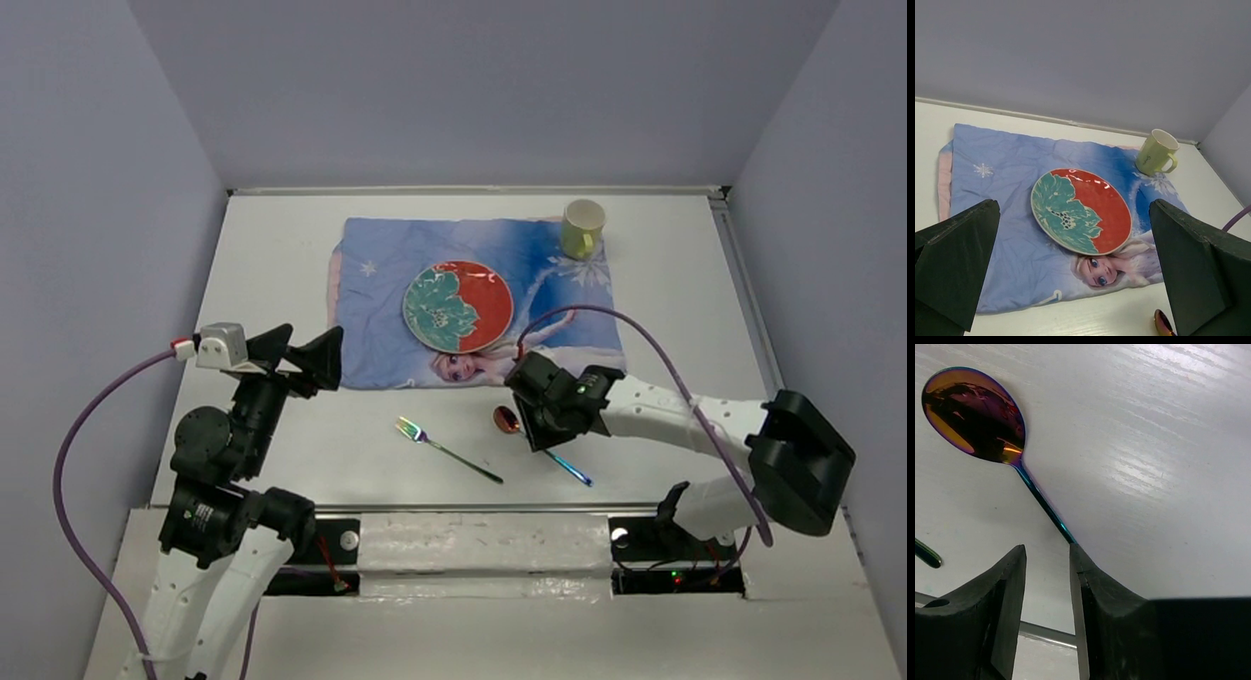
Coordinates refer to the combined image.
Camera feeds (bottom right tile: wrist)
Straight-line range from the fingertips to the spoon @ [975, 415]: 8 centimetres.
